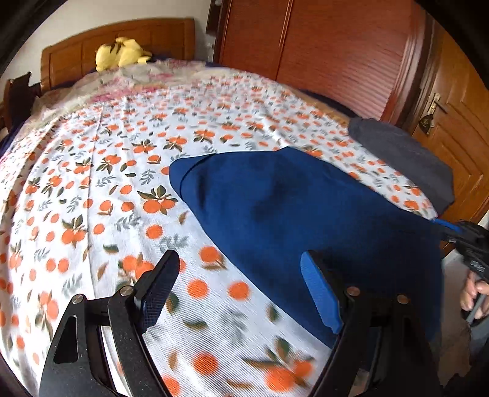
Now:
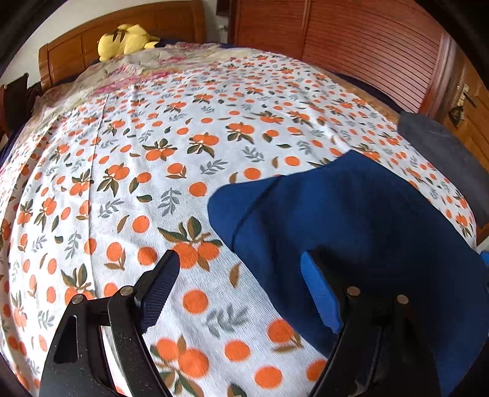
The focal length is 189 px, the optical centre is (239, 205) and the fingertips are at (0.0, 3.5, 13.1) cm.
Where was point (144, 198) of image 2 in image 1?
[130, 174]
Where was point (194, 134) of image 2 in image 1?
[170, 137]
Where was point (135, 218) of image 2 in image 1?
[123, 186]
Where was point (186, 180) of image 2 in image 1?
[160, 165]
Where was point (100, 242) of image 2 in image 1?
[95, 200]
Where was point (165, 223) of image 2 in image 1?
[142, 188]
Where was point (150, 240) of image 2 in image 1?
[131, 198]
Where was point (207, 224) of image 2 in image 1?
[170, 189]
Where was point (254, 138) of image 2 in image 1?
[213, 140]
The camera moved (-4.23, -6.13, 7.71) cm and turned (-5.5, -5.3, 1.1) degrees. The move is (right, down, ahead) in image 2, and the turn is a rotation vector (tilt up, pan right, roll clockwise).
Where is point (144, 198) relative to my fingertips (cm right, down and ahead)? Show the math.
In image 1: (130, 174)
Lens distortion: too large to triangulate
Estimated depth ≈ 18.6 cm
Right of the camera ≈ -10.2 cm
Down from the camera ≈ -0.8 cm
From the fingertips = (right, down, depth) − fingertips = (-10.2, -0.8, 18.6) − (0.0, 3.5, 13.1) = (-10.2, -4.3, 5.5) cm
Between the fingers? no
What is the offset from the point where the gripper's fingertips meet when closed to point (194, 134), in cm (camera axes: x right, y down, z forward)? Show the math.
In image 1: (170, 137)
Lens distortion: too large to triangulate
Estimated depth ≈ 26.1 cm
Right of the camera ≈ -6.7 cm
Down from the camera ≈ -10.6 cm
From the fingertips = (right, down, depth) − fingertips = (-6.7, -10.6, 26.1) − (0.0, 3.5, 13.1) = (-6.7, -14.1, 13.0) cm
Between the fingers? no
